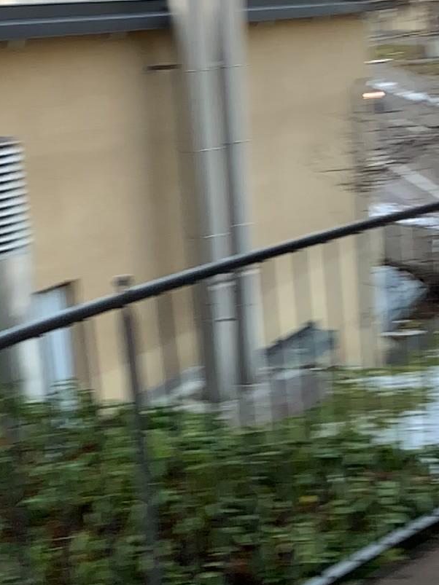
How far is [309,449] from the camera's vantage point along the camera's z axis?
3163 mm

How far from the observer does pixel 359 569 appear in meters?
3.29

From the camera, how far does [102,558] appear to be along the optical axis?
2576 mm

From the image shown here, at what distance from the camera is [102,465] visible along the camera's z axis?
2585 mm

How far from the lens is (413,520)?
3.45 meters

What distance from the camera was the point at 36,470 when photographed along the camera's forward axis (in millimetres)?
2435
